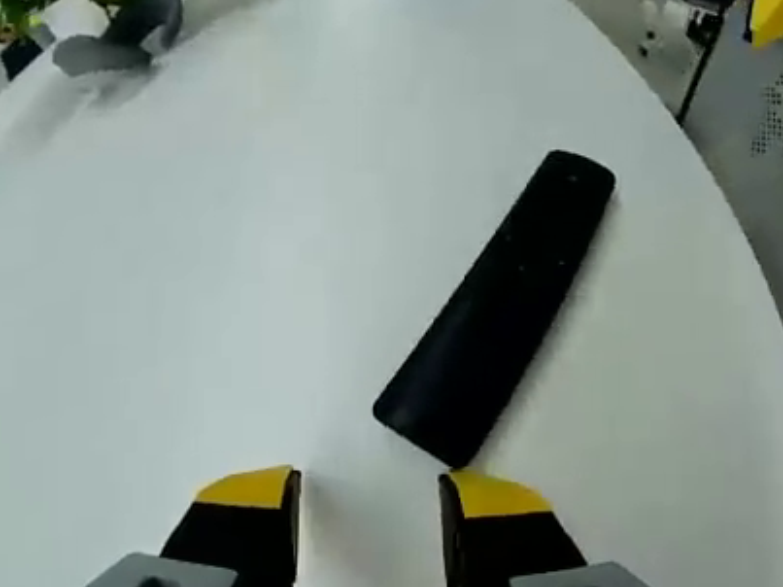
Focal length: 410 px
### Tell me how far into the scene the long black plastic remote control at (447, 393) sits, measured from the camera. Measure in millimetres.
129 millimetres

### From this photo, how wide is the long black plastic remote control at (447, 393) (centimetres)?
3.8 centimetres

